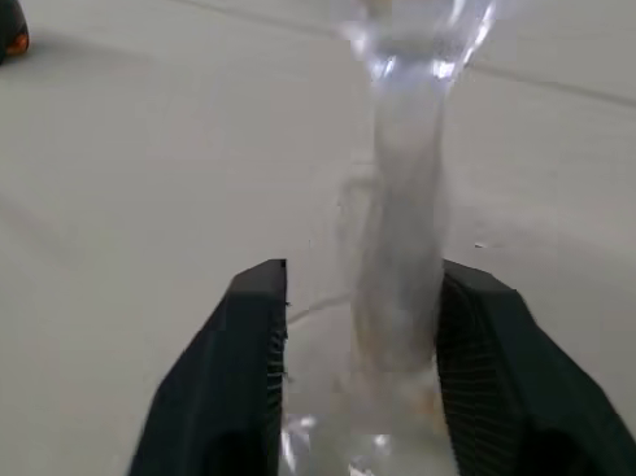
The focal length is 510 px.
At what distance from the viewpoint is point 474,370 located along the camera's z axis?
73 mm

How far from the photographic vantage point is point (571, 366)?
6.7 cm

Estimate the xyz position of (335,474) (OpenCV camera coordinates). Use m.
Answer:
(0.004, 0.050, 0.110)

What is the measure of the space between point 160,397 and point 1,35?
32.3cm

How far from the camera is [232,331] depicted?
0.232ft

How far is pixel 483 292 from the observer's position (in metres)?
0.077

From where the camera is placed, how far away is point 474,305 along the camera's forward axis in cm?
7.6

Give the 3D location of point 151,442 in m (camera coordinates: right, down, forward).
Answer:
(-0.020, 0.024, 0.060)

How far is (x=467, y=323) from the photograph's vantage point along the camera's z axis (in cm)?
7.6

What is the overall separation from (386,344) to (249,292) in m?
0.030

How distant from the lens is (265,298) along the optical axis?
0.251ft

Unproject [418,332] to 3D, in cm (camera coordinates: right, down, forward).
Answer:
(1.7, 1.6, 8.8)

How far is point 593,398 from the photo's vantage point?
0.064 meters

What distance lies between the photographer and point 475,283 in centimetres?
8.0
